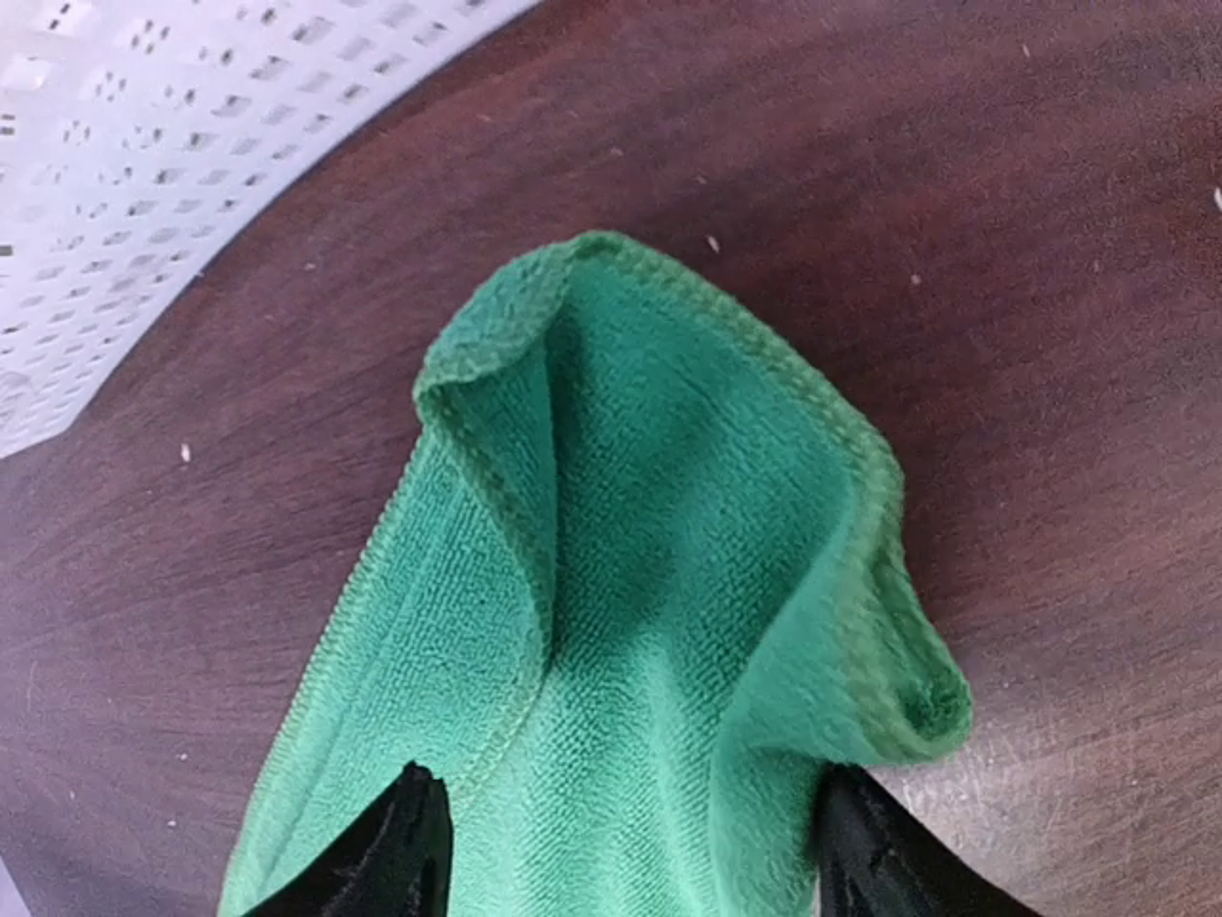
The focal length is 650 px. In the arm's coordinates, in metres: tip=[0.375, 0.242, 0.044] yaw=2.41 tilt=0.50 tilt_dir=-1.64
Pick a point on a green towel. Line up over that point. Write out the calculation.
Green towel: at (625, 610)
Where the gripper would land: (667, 745)
Gap right in the image: about -0.009 m
Gap up in the image: about 0.025 m
Image right, in the arm's axes = (cos(yaw), sin(yaw)) = (cos(2.41), sin(2.41)) = (-0.744, 0.668)
Image up, in the arm's axes = (-sin(yaw), cos(yaw)) = (-0.668, -0.744)
Move = gap right * image right + gap up * image up = -0.009 * (-0.744, 0.668) + 0.025 * (-0.668, -0.744) = (-0.010, -0.025) m
Goal = tip + move = (0.375, 0.242) + (-0.010, -0.025) = (0.365, 0.217) m
Length of the move = sqrt((-0.010)^2 + (-0.025)^2) = 0.027 m
Lined up before the move (within 0.02 m)? 0.027 >= 0.02, so no
